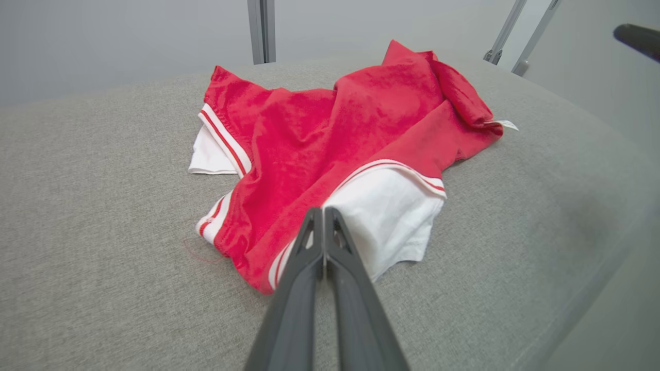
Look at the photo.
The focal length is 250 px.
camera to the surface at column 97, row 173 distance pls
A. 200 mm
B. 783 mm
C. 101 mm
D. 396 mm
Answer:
A
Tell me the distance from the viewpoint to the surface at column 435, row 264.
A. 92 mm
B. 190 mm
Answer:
B
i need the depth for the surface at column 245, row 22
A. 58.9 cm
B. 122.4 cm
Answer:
A
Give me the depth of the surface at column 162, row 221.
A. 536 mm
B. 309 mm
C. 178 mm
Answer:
C
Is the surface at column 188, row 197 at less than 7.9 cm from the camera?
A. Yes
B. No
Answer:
B
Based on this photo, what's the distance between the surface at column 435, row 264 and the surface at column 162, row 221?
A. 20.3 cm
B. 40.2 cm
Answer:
A
